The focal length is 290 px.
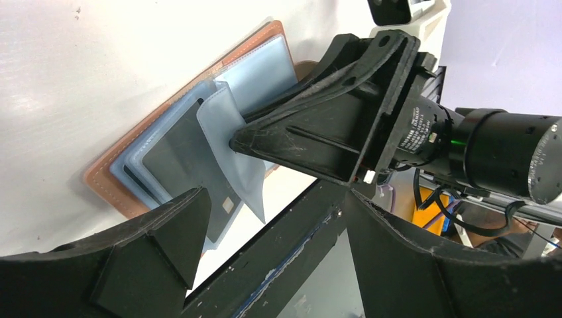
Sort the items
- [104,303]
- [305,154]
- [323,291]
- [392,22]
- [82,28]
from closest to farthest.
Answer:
1. [104,303]
2. [82,28]
3. [305,154]
4. [392,22]
5. [323,291]

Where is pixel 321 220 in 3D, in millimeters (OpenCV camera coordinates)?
(47, 74, 367)

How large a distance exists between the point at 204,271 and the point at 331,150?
138 millimetres

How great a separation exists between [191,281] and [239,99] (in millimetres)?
118

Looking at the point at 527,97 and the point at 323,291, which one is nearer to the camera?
the point at 323,291

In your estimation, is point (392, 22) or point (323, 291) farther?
point (323, 291)

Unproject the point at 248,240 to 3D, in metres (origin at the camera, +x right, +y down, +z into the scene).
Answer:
(-0.033, 0.070, 0.260)

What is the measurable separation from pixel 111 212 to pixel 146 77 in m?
0.075

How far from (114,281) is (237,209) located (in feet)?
0.537

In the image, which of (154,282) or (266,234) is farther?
(266,234)

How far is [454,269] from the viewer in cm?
5.1

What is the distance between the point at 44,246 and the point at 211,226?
99 mm

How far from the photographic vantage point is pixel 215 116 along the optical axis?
167 millimetres

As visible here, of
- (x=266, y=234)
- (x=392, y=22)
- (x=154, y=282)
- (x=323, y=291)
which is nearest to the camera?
(x=154, y=282)

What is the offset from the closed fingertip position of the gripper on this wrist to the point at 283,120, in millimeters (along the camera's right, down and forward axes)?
(4, -42, 27)

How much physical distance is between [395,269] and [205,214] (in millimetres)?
94

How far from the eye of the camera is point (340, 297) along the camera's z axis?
508mm

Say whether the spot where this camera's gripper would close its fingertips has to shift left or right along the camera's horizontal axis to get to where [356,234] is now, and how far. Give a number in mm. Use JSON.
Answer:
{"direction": "right", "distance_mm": 35}

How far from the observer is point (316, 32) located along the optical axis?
0.253m

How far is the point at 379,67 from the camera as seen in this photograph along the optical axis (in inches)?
6.78

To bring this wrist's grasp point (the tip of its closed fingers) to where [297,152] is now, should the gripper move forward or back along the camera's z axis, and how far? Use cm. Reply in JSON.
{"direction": "forward", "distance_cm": 3.5}

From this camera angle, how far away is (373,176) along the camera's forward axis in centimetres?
19.2

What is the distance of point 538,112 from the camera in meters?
0.580

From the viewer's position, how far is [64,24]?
0.118 meters

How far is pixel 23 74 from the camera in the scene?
11.3cm

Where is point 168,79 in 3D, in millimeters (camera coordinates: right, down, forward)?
(-65, -47, 160)

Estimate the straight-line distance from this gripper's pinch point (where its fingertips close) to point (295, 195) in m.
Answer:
0.155
